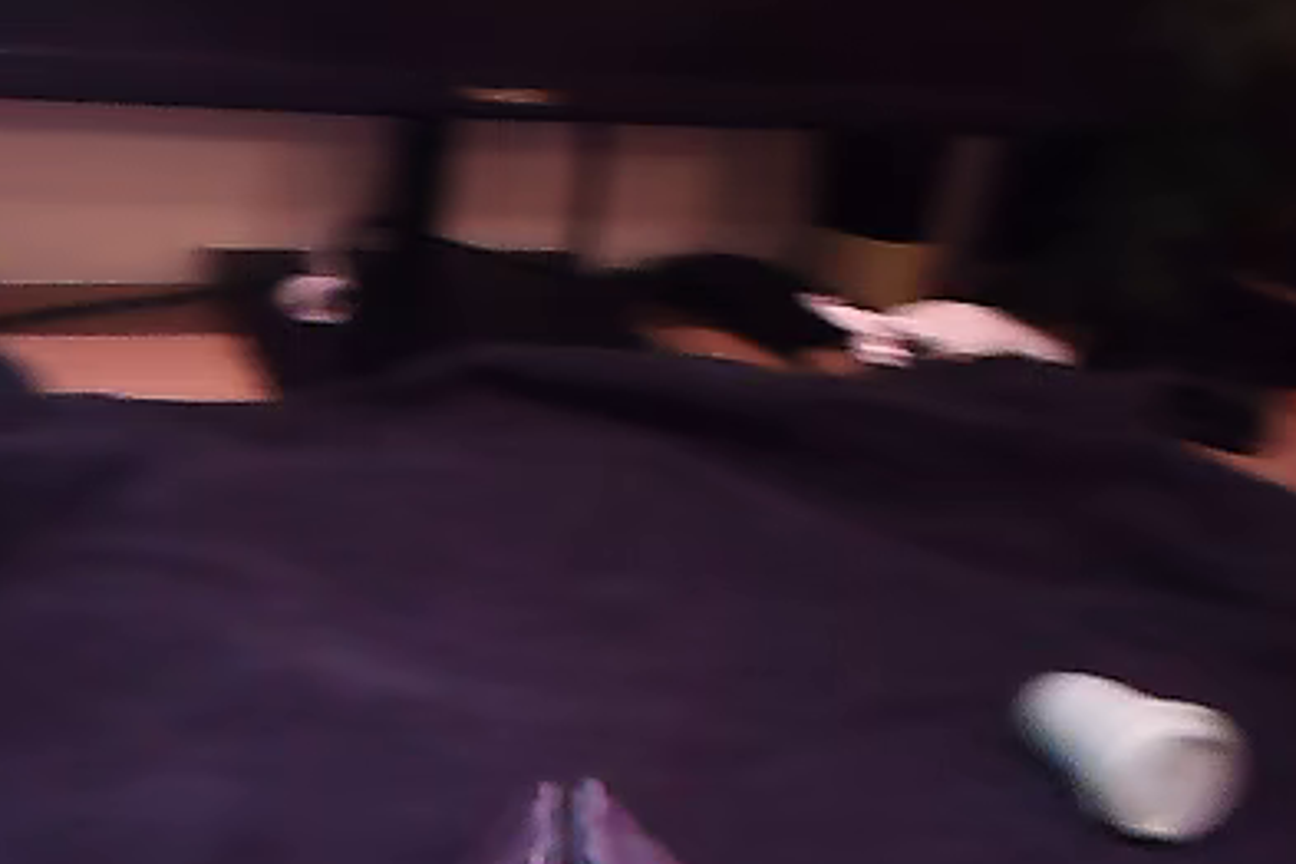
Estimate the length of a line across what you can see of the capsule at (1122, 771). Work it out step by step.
True size: about 3.3 cm
Edge pixels: (1108, 824), (1145, 694)
Size in the image = sqrt((1145 - 1108)^2 + (824 - 694)^2) = 135 px
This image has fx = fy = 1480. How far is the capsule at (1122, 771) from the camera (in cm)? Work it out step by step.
Distance = focal length * true size / size in the image = 1480 * 3.3 / 135 = 36.2 cm
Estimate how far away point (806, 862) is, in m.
0.35
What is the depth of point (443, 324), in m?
0.62
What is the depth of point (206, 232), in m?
0.68
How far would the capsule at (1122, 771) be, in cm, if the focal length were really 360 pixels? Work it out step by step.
Distance = focal length * true size / size in the image = 360 * 3.3 / 135 = 8.8 cm
